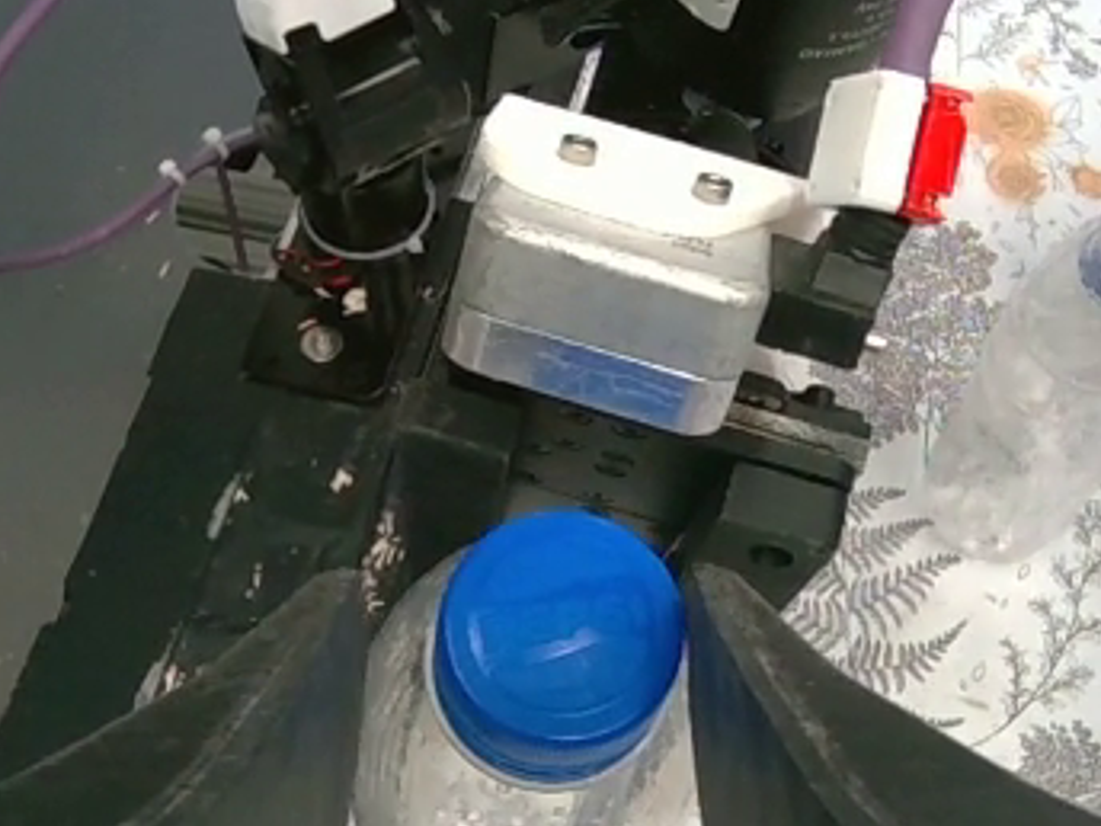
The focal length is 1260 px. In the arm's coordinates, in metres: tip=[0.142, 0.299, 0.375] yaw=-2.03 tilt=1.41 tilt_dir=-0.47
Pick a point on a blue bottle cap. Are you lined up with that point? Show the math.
Blue bottle cap: at (561, 622)
Where the gripper would land if lowered vertically: (527, 598)
Offset right in the picture ≈ 0.004 m
Offset up in the picture ≈ -0.003 m
Picture right, in the arm's axes = (cos(yaw), sin(yaw)) = (cos(-2.03), sin(-2.03)) = (-0.443, -0.896)
Picture up, in the arm's axes = (-sin(yaw), cos(yaw)) = (0.896, -0.443)
Move = offset right × picture right + offset up × picture up = 0.004 × (-0.443, -0.896) + (-0.003) × (0.896, -0.443) = (-0.004, -0.002) m
New position = tip + move = (0.142, 0.299) + (-0.004, -0.002) = (0.138, 0.297) m
Length of the move = √((-0.004)² + (-0.002)²) = 0.004 m
Lined up (within 0.02 m)? 0.004 < 0.02, so yes
